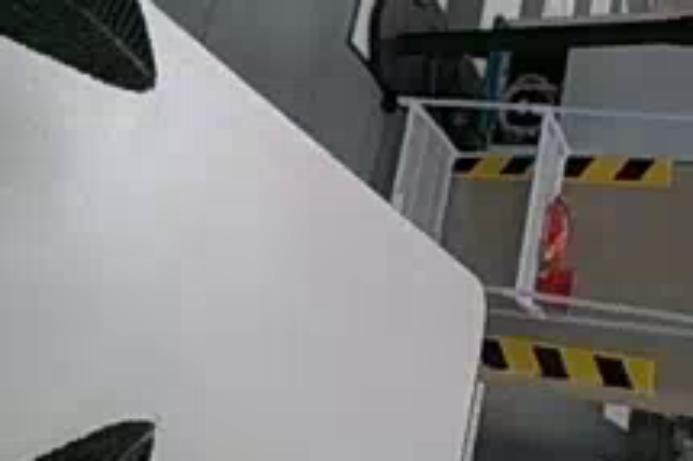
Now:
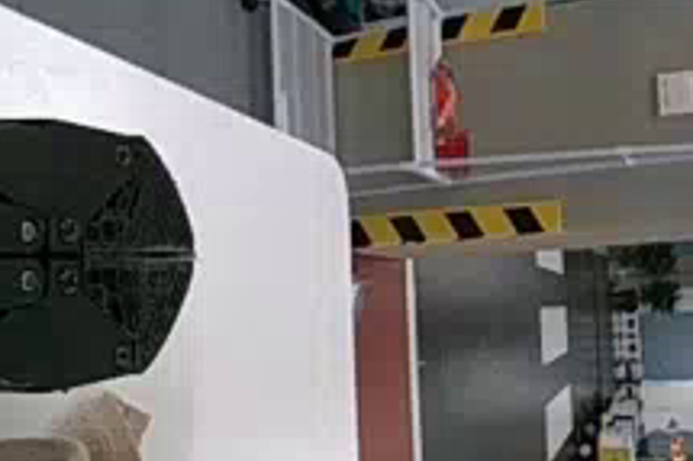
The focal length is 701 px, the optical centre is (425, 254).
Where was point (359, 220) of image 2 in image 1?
hidden
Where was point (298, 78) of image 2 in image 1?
[417, 184]
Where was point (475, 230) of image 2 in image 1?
[560, 370]
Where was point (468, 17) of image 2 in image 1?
[594, 160]
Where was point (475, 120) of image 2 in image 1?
[581, 260]
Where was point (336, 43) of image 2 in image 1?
[460, 158]
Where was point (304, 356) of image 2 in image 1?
out of view
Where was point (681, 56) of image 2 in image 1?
out of view
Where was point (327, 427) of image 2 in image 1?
out of view
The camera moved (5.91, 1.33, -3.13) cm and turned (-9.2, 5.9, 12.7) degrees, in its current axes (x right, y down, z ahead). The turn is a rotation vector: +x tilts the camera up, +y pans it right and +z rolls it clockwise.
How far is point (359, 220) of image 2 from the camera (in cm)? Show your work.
Match in image 1: hidden, so can't triangulate
Depth ≈ 231.1 cm
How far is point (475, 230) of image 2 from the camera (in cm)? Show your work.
Match in image 1: (560, 370)
Lens distortion: small
Corrected for the turn = (560, 370) rotated by (9.2, -5.9, -12.7) degrees = (495, 233)
Disparity in x = 495 − 475 = 20 px
Pixels from centre = 495 − 425 = 70 px
Depth = (focal length × move right − pixels from centre × move ahead) / disparity = (701 × 5.91 − 70 × (-3.13)) / 20 = (4142.91 − (-219.1)) / 20 = 4362.01 / 20 = 218.1 cm
